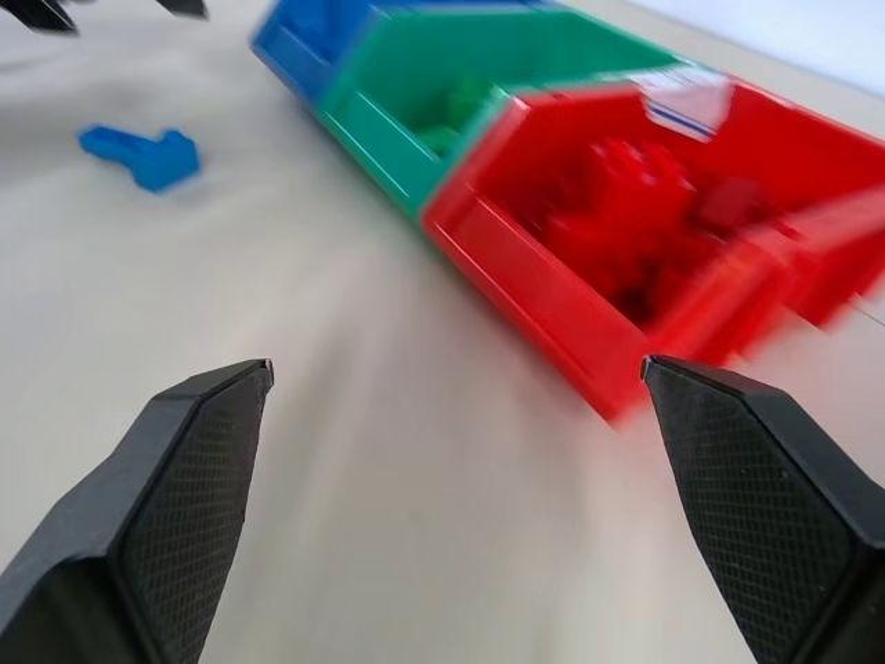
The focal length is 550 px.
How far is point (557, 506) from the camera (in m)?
0.17
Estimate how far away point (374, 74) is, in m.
0.29
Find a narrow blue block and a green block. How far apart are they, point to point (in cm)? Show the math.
Narrow blue block: pixel (161, 162), depth: about 26.7 cm
Green block: pixel (452, 82), depth: about 31.8 cm
Offset across the image: about 15.8 cm
Depth offset = 31.8 - 26.7 = 5.1 cm
Straight-line distance = sqrt(offset across the image^2 + depth offset^2) = sqrt(15.8^2 + 5.1^2) = 16.6 cm
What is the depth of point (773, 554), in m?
0.07
